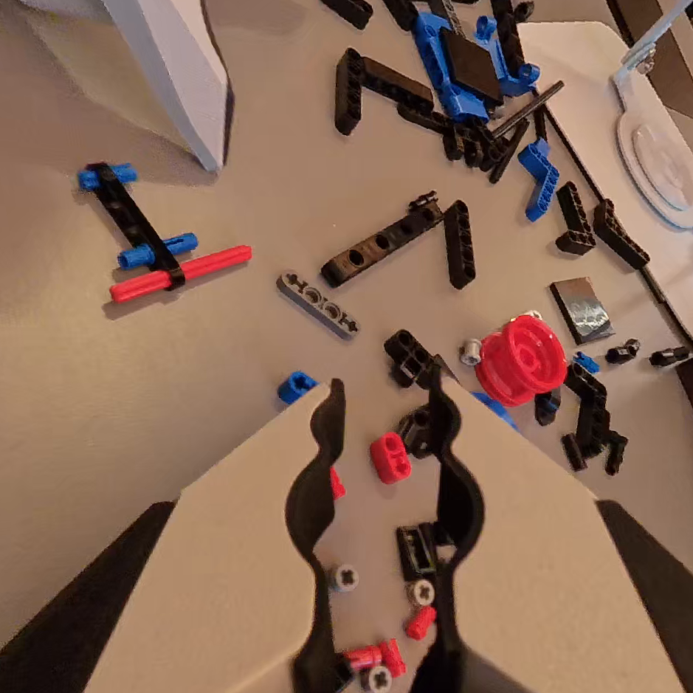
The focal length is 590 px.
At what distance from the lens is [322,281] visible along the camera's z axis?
0.687 feet

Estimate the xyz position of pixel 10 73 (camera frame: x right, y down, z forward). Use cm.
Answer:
(-9.0, -7.1, 18.3)

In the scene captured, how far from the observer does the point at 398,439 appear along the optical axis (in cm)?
18.4

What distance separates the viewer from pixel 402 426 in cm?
19.4

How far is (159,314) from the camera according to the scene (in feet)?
0.562

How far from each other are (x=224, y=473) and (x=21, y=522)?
0.062m

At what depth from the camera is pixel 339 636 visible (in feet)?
0.502

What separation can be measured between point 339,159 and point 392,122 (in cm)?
4.5

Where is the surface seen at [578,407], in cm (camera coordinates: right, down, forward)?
(10.3, 2.8, 25.5)

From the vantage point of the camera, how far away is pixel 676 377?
0.313m

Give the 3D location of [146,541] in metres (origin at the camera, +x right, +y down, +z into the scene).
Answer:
(-0.028, 0.029, 0.084)

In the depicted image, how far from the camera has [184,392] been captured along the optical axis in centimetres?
16.4

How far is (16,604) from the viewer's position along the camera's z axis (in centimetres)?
12.3

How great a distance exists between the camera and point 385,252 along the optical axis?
0.720 ft
